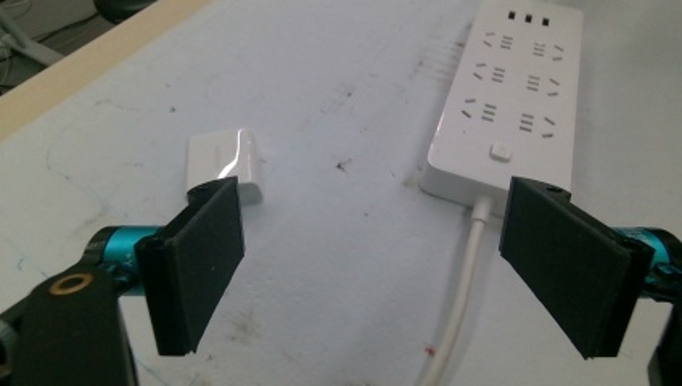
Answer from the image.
Q1. Please report the distance between the lens and the surface at (x=340, y=47). Tell me briefly.
A1. Its depth is about 337 millimetres.

Q2. Distance from camera to the surface at (x=208, y=60) minus distance to the adapter near (x=225, y=164): what is it? Tell me briefly.
A2. 95 millimetres behind.

Q3. Let me know the depth of the strip near (x=510, y=89). Tell me briefly.
A3. It's roughly 256 millimetres from the lens.

Q4. How far away from the viewer does the surface at (x=95, y=106) sit? Tell me briefly.
A4. About 297 millimetres from the camera.

Q5. The surface at (x=568, y=164) closer than the surface at (x=623, y=168)?
A5. yes

Q6. What's the spatial distance between the strip near (x=510, y=89) and the adapter near (x=225, y=164)? Tell me briefly.
A6. Somewhere around 211 millimetres.

Q7. Is it the case that the surface at (x=267, y=114) is closer to the camera than the surface at (x=433, y=333)?
A7. no

